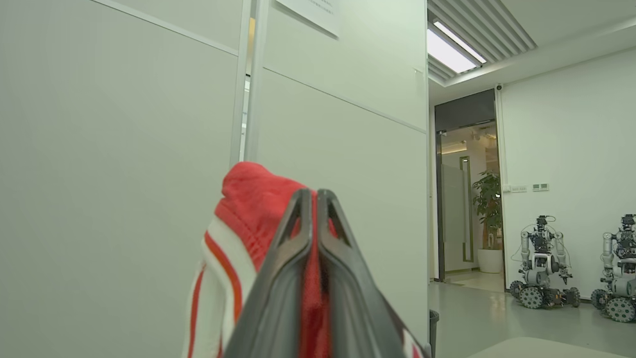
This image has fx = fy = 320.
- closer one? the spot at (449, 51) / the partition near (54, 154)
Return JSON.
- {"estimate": "partition near (54, 154)"}
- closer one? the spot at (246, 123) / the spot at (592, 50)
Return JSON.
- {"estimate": "spot at (246, 123)"}
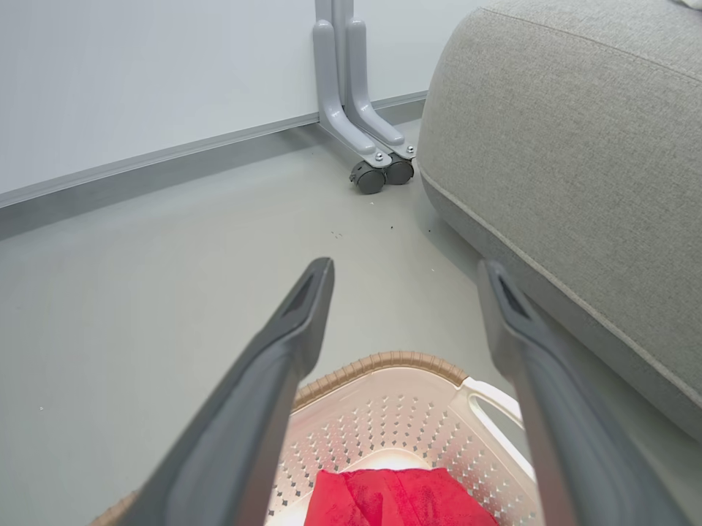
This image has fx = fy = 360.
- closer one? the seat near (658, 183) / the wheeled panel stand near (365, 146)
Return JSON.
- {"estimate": "seat"}
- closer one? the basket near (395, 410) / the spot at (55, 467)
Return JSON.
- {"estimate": "basket near (395, 410)"}
